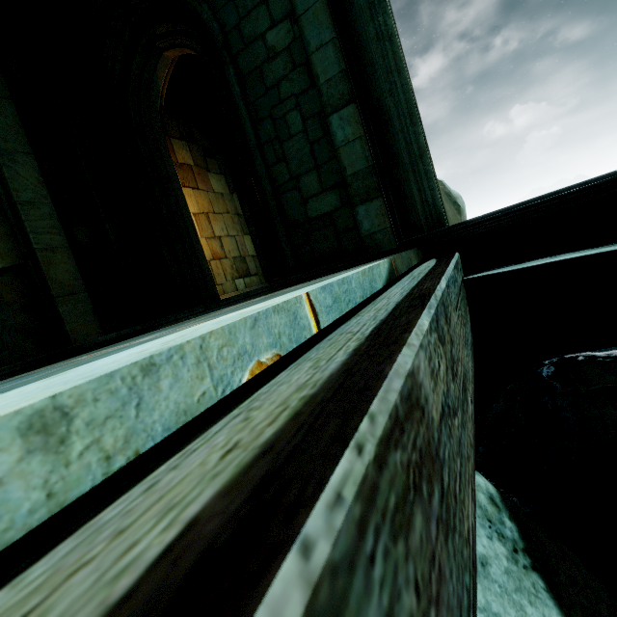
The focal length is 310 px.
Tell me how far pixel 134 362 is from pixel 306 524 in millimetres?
492

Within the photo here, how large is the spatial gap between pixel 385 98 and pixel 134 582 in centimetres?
474

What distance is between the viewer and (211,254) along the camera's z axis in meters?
9.31

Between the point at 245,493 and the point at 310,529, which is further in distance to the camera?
the point at 245,493

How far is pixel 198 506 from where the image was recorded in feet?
1.26

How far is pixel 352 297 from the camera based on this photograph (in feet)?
5.58

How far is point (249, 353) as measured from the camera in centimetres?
92

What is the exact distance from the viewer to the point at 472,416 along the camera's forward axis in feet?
4.49

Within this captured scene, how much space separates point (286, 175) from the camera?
4512 mm

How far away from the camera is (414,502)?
0.51 m

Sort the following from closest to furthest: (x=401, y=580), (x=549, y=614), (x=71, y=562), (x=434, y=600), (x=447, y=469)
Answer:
1. (x=71, y=562)
2. (x=401, y=580)
3. (x=434, y=600)
4. (x=447, y=469)
5. (x=549, y=614)

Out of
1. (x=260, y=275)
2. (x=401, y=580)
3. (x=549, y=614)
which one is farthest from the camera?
(x=260, y=275)

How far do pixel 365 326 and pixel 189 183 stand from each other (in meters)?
9.68

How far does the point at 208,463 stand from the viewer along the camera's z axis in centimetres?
48

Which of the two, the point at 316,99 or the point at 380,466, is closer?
the point at 380,466

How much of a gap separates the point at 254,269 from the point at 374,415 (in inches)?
422

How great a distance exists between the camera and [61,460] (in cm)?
50

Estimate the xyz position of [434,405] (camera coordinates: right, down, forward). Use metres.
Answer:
(0.32, 0.25, 0.79)

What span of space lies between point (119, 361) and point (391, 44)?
4.76m

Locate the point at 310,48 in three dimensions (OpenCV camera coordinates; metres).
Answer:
(0.03, -3.29, 3.91)

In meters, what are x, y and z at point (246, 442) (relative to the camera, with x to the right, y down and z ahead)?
(-0.10, 0.22, 0.51)

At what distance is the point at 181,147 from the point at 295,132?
6.57 meters

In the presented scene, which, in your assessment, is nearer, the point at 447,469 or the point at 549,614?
the point at 447,469
